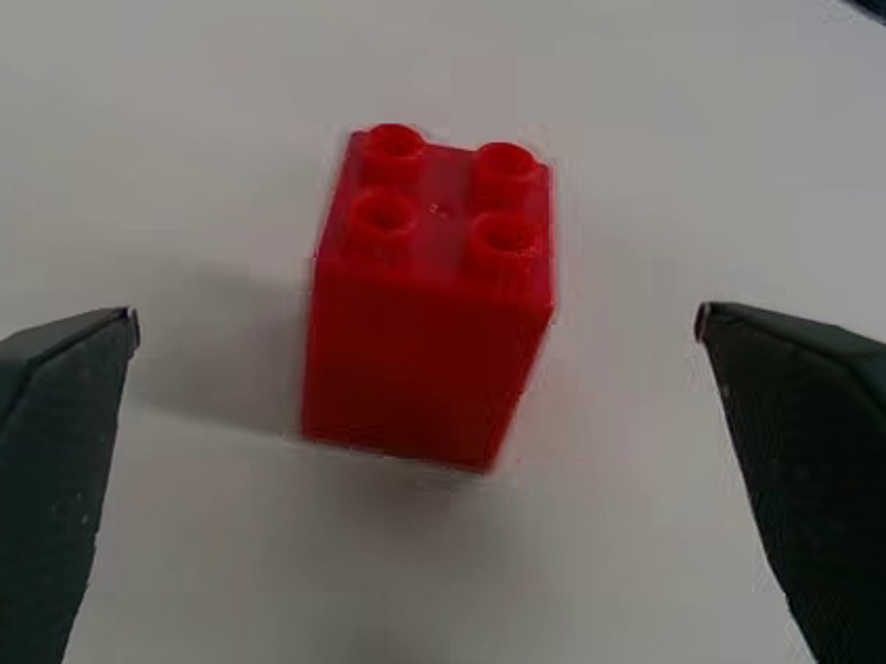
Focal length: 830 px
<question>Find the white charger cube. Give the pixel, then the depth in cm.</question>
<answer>I don't see a white charger cube.</answer>
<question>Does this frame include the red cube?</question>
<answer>yes</answer>
